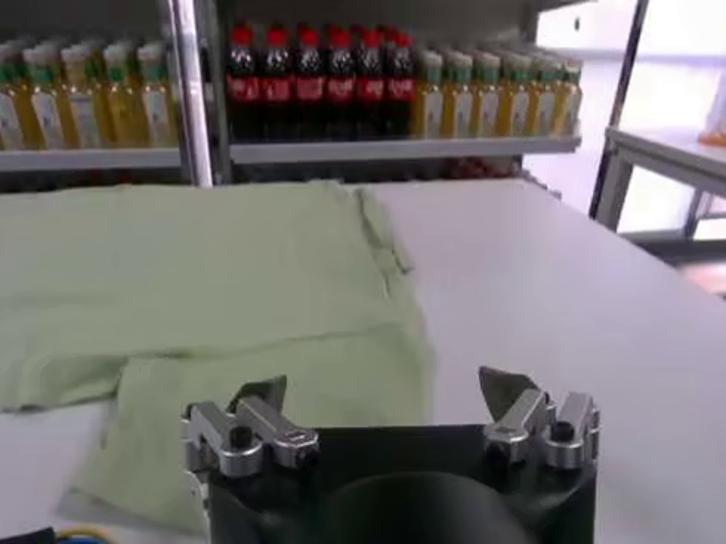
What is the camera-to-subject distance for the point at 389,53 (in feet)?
3.66

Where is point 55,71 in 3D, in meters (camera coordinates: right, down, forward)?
(-0.634, -0.413, 1.022)

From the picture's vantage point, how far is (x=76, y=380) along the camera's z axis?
0.30 meters

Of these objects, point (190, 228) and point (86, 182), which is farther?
point (86, 182)

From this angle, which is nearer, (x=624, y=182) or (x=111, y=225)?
(x=111, y=225)

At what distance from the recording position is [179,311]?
0.38m

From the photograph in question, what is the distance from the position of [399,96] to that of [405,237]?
0.74m

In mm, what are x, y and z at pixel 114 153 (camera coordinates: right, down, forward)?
(-532, -254, 1059)

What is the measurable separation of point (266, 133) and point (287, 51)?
0.18 m

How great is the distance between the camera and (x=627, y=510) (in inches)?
9.12

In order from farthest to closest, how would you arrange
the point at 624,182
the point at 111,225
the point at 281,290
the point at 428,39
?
the point at 428,39 → the point at 624,182 → the point at 111,225 → the point at 281,290

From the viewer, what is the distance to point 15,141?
3.399 feet

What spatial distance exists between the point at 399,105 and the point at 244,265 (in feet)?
2.75

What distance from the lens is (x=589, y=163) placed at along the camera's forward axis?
1.88 metres

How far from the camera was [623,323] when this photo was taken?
37.6cm

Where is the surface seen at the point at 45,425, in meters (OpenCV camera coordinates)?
(-0.177, 0.085, 0.274)

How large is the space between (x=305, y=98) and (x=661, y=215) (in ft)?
6.46

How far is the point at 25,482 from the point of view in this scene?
241mm

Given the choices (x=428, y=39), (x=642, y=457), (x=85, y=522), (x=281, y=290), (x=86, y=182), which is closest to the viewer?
(x=85, y=522)

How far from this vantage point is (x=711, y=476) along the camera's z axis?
249 millimetres

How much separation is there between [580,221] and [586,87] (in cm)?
143.5

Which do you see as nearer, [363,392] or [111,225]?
[363,392]

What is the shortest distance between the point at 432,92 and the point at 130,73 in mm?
665
